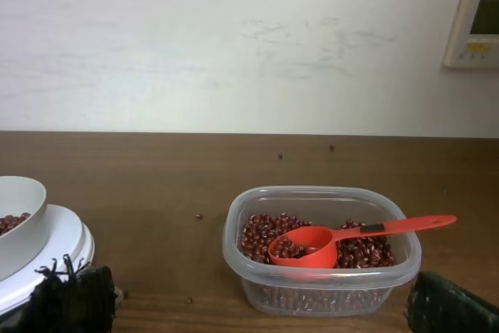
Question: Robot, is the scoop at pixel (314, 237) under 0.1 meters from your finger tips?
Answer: no

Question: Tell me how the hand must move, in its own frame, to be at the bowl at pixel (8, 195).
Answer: left: 0.258 meters; down: 0.077 meters; forward: 0.192 meters

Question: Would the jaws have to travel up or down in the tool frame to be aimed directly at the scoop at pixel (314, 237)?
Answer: down

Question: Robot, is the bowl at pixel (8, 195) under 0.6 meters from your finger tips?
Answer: yes

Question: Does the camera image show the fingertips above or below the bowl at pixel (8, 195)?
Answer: below

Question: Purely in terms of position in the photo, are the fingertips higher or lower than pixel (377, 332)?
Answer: higher

